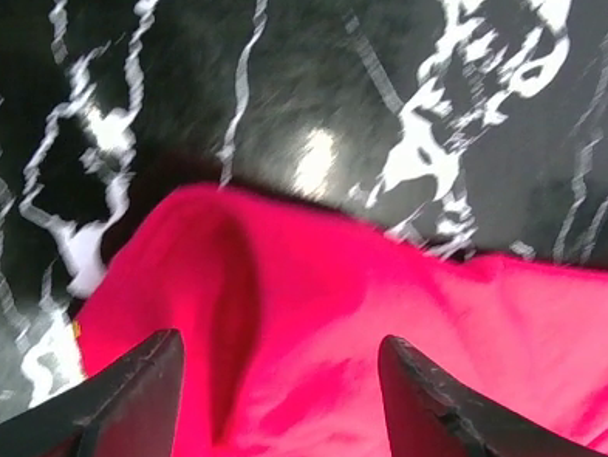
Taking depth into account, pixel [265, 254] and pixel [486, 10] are 3.8 inches apart.
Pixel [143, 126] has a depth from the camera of 5.8 inches.
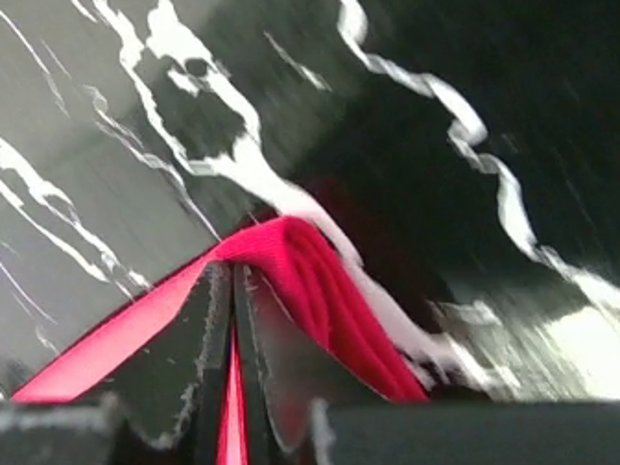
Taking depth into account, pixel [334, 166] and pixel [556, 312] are 1.7 inches apart.
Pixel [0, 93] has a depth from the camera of 6.4 inches.
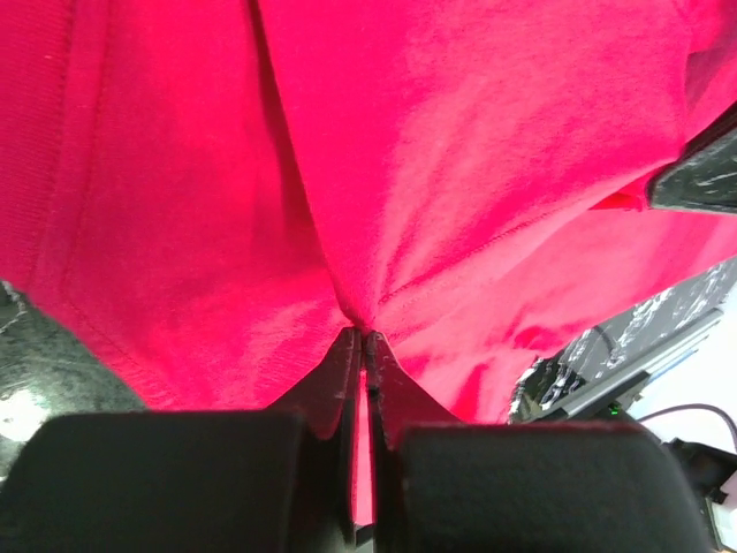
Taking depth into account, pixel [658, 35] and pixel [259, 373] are 8.0 inches apart.
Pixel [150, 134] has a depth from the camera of 4.3 inches.
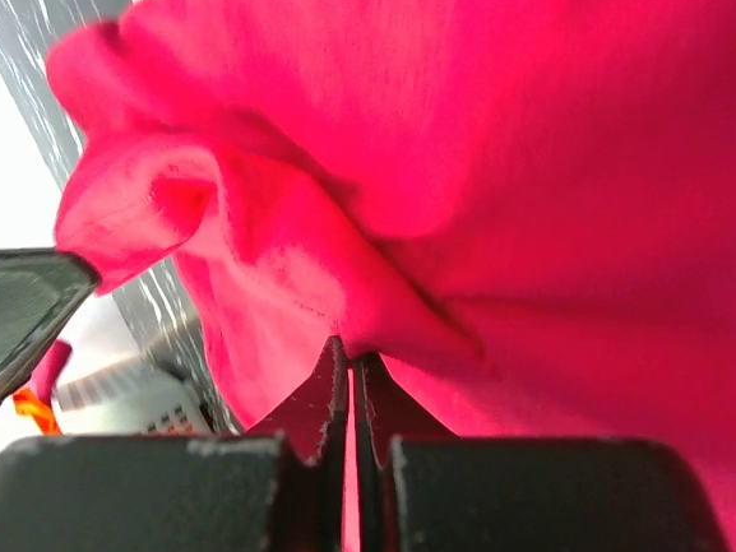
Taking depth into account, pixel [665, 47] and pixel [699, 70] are 0.2 inches apart.
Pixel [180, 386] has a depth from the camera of 18.4 inches.
